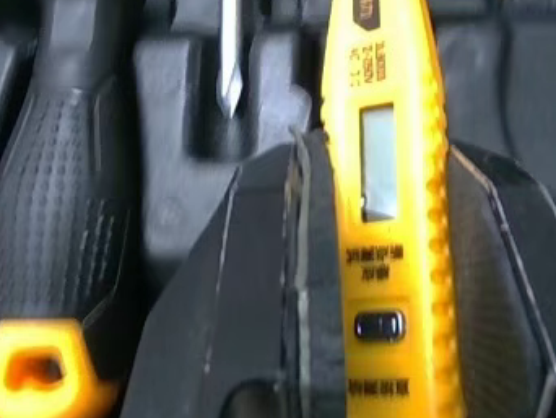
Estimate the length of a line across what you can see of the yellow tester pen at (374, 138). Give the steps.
True size ≈ 1.9 cm
Edges: (325, 141), (445, 134)
Apparent size = √((445 − 325)² + (141 − 134)²) = 120 px
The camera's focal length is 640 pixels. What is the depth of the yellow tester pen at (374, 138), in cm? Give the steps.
Distance from the camera = focal length × true size ÷ apparent size = 640 × 1.9 ÷ 120 = 10.1 cm
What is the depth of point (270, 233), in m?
0.068
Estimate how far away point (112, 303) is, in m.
0.113
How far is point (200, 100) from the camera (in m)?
0.126
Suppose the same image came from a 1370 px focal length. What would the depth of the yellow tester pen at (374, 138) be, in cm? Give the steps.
Distance from the camera = focal length × true size ÷ apparent size = 1370 × 1.9 ÷ 120 = 21.7 cm
